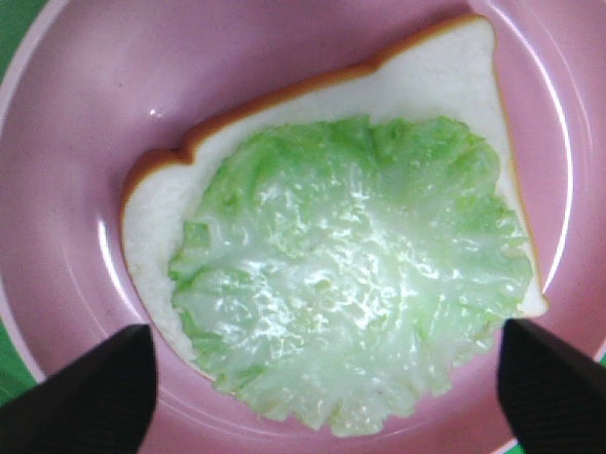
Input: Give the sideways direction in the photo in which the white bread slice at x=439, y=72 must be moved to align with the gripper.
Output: Left
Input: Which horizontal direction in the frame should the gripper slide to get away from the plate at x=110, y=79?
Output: Right
